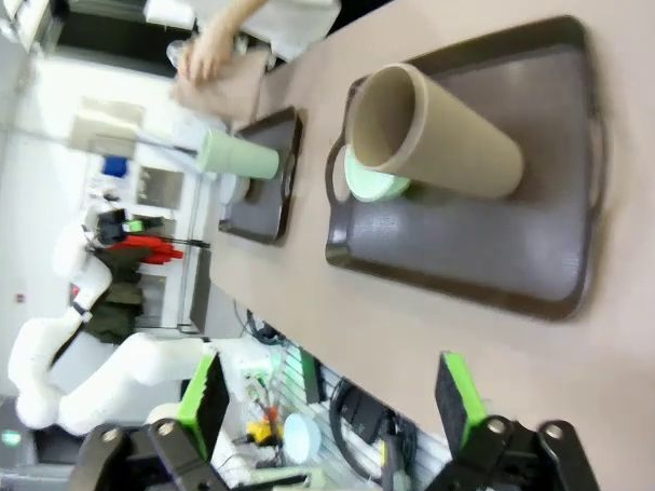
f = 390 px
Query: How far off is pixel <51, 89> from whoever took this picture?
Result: approx. 3.179 meters
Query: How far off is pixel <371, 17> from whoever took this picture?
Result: approx. 0.586 meters
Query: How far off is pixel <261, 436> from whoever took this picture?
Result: approx. 0.909 meters
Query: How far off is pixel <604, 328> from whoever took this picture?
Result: approx. 0.267 meters
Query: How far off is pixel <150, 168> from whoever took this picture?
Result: approx. 3.914 meters
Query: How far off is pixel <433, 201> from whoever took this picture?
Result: approx. 0.448 meters
